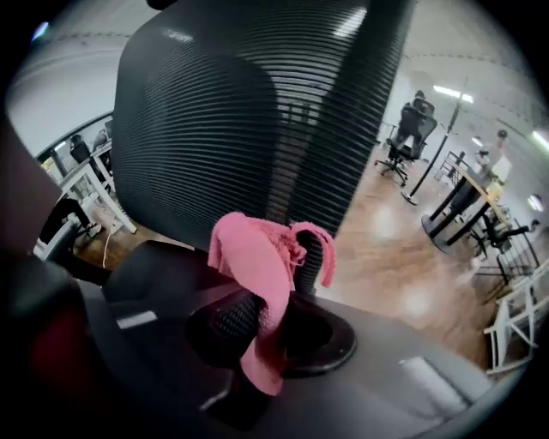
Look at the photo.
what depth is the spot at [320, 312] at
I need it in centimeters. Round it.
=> 6 centimeters
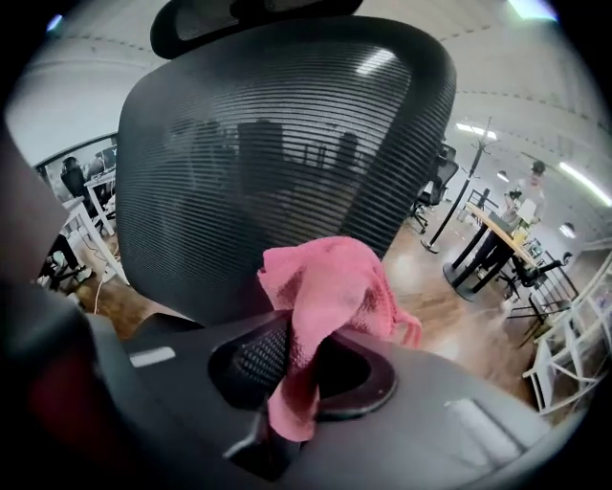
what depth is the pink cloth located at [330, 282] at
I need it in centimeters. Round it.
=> 8 centimeters
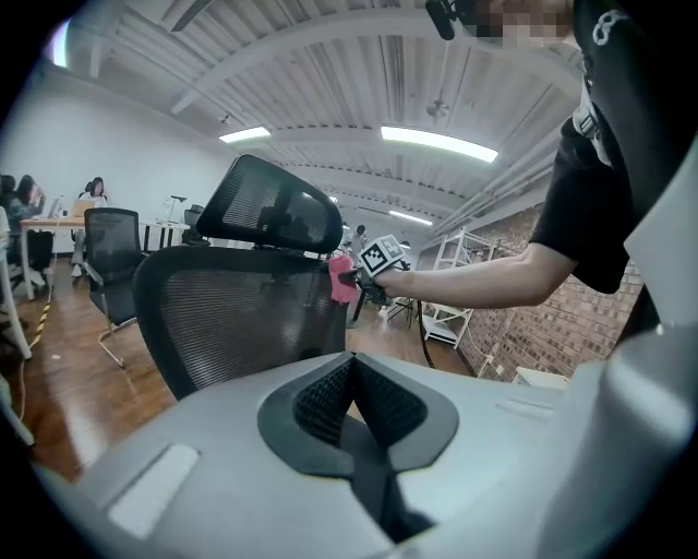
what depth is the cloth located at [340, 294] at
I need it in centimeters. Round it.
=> 48 centimeters
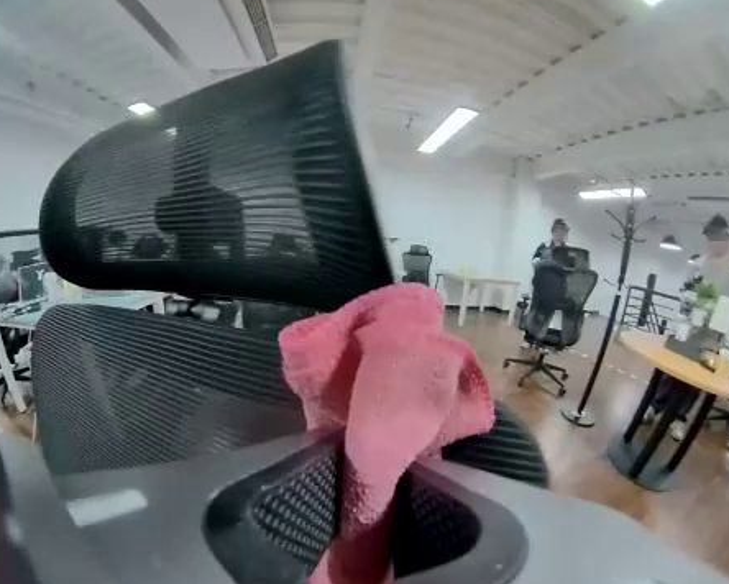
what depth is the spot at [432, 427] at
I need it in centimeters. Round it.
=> 8 centimeters
